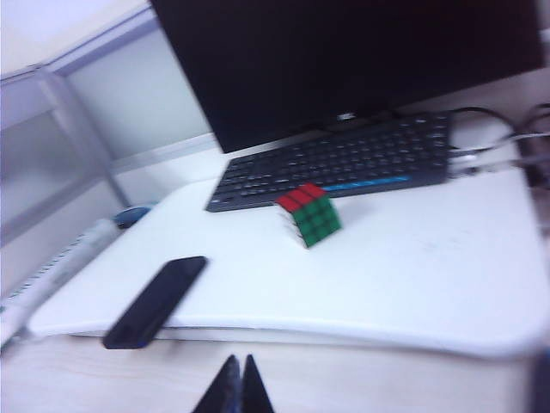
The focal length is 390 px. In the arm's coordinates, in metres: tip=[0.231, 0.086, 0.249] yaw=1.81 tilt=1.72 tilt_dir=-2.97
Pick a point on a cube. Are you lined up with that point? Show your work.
Cube: pixel (308, 214)
Where the gripper would land if lowered straight down: below the image
Gap right in the image ≈ -0.009 m
Gap up in the image ≈ 0.377 m
Image right, in the arm's axes = (cos(yaw), sin(yaw)) = (cos(1.81), sin(1.81)) = (-0.237, 0.972)
Image up, in the arm's axes = (-sin(yaw), cos(yaw)) = (-0.972, -0.237)
Move = gap right * image right + gap up * image up = -0.009 * (-0.237, 0.972) + 0.377 * (-0.972, -0.237) = (-0.364, -0.098) m
Goal = tip + move = (0.231, 0.086) + (-0.364, -0.098) = (-0.133, -0.012) m
Distance to move = sqrt((-0.364)^2 + (-0.098)^2) = 0.377 m
Lined up (within 0.02 m)? 0.377 >= 0.02, so no
